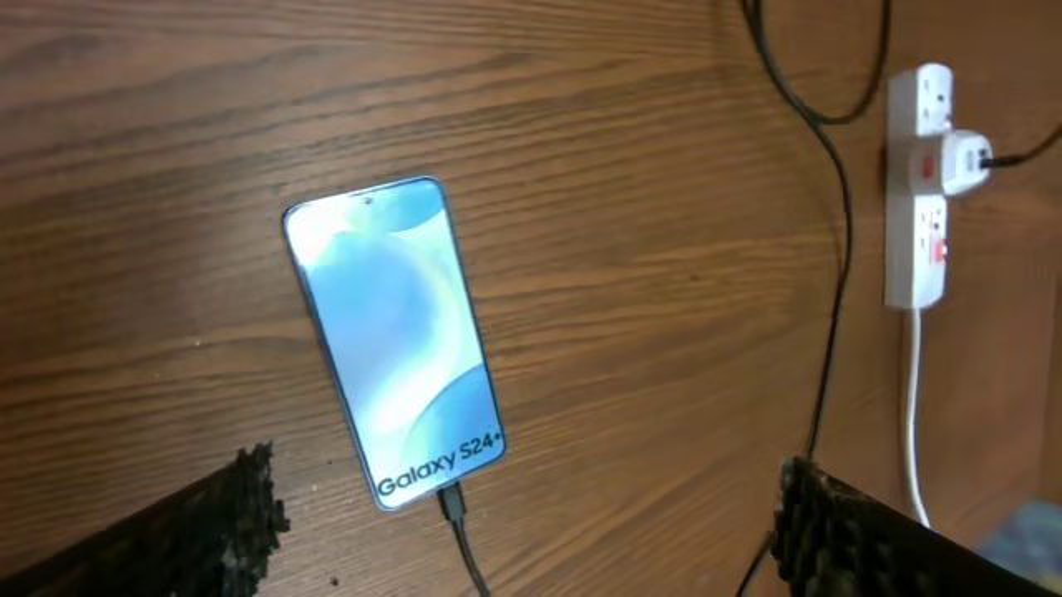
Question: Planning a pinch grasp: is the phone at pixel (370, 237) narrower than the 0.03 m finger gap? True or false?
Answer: False

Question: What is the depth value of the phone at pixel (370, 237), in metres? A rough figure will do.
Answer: 0.25 m

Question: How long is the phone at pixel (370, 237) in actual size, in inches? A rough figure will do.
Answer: 6 in

